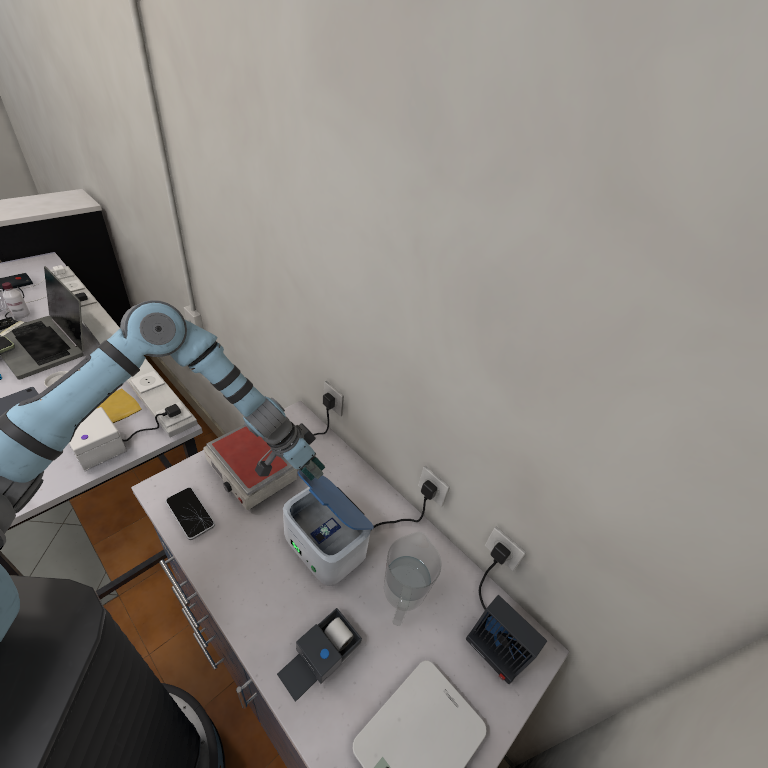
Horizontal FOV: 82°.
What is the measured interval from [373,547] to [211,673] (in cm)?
99.8

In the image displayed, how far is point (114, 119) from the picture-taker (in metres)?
1.674

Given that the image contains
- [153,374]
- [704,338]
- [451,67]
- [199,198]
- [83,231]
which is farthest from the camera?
[83,231]

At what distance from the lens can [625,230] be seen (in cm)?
57.3

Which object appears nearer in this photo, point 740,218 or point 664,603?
point 740,218

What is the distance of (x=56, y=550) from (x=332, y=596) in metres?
1.531

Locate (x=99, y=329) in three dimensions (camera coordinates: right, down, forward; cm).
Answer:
(-112.8, -21.6, 174.9)

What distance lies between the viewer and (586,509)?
2.636 feet

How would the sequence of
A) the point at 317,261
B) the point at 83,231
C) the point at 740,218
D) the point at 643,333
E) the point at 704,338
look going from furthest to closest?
the point at 83,231 > the point at 317,261 > the point at 643,333 > the point at 704,338 > the point at 740,218

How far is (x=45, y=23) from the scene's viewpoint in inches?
70.47

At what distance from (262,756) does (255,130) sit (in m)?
1.881

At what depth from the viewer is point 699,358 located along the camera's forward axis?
0.571 m

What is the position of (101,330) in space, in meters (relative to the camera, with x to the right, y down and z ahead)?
(-1.118, -0.212, 1.746)

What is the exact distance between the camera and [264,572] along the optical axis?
104.8cm

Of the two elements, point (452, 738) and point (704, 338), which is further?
point (452, 738)

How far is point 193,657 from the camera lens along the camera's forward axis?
5.369 ft

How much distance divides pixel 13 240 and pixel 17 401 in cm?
106.3

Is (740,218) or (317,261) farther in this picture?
(317,261)

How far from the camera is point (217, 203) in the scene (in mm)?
1351

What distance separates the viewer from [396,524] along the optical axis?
3.884 feet

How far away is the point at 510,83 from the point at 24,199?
2541 mm

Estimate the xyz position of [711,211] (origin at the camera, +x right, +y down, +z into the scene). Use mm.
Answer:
(373, -196, 502)

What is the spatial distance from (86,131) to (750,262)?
2.482m
